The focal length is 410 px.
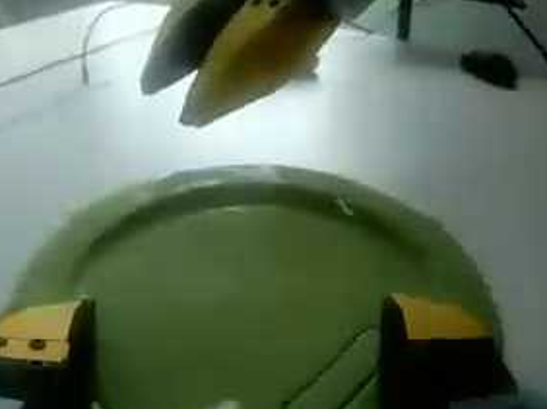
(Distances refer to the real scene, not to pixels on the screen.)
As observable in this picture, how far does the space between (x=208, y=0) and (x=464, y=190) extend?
254 millimetres

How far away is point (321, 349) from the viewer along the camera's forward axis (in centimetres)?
12.6

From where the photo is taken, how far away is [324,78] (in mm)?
517

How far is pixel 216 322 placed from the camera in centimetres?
13.3

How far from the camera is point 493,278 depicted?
236 millimetres

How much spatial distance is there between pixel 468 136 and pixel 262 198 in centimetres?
30.3

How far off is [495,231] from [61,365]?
285 millimetres

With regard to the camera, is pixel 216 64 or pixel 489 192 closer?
pixel 216 64

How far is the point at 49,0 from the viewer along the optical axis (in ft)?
6.104

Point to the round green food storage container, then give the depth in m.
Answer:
[253, 357], 0.124 m

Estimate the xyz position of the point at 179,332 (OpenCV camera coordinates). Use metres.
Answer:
(-0.029, 0.043, 0.128)

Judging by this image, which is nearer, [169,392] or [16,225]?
[169,392]

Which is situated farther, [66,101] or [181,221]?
[66,101]

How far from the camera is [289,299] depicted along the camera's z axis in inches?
5.58

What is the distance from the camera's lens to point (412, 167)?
34.1cm

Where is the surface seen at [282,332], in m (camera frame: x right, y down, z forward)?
(0.004, 0.042, 0.132)

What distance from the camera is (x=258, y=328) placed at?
0.434 ft

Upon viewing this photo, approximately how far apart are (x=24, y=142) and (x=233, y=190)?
289 millimetres
